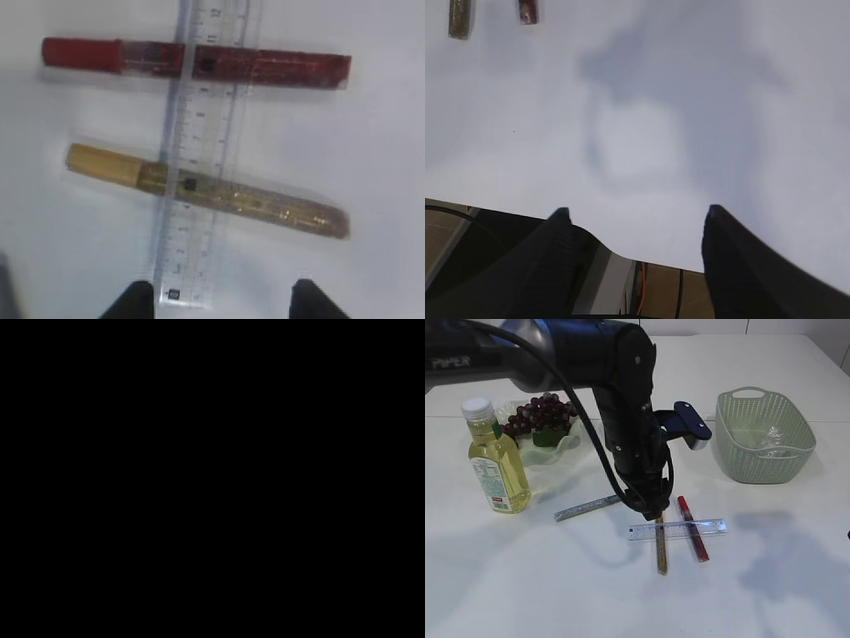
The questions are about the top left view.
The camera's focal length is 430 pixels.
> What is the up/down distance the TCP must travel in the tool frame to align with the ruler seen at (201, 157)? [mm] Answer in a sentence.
From the hand camera's perspective, the ruler seen at (201, 157) is offset from the gripper centerline by 18 mm up.
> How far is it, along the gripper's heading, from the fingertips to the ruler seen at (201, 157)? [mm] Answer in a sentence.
The axial distance from the jaws to the ruler seen at (201, 157) is 91 mm.
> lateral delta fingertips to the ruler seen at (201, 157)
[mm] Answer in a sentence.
The left-right offset of the ruler seen at (201, 157) with respect to the end effector is 9 mm to the left.
